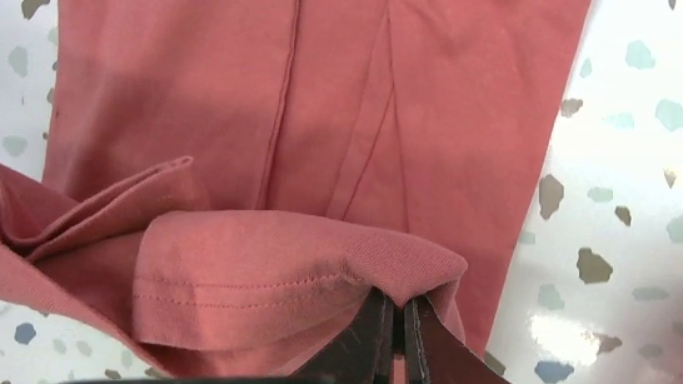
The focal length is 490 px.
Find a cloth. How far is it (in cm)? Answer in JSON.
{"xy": [303, 116], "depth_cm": 24.6}
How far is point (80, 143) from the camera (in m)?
0.251
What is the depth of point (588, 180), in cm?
23.2
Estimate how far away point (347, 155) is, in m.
0.246
